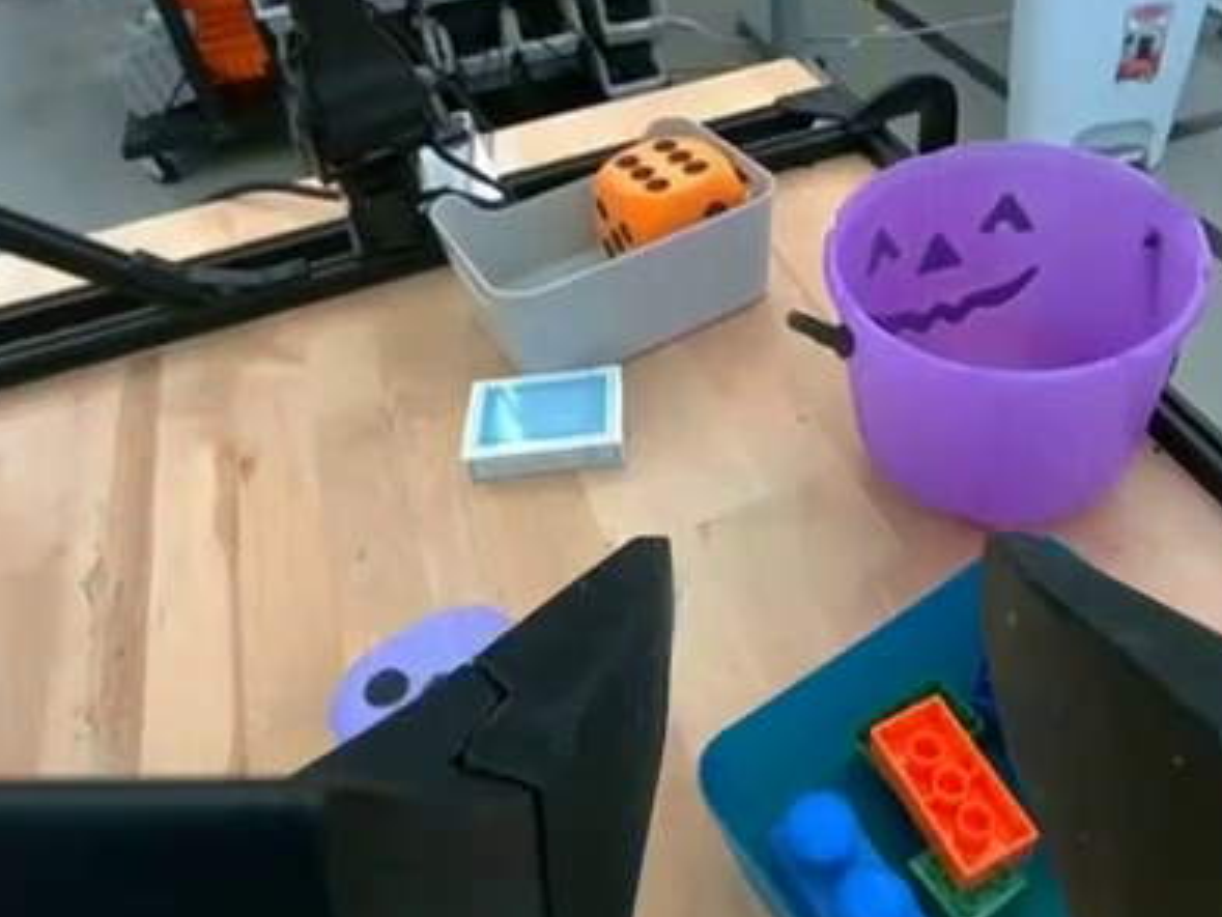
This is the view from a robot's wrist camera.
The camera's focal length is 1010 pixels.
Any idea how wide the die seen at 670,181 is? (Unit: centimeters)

9.3 cm.

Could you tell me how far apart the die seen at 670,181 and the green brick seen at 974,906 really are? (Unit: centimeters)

43.7 cm.

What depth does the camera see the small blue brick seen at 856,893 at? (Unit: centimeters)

33.6 cm.

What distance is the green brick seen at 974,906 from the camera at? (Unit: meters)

0.368 m.

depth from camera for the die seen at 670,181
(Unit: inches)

24.9 in.

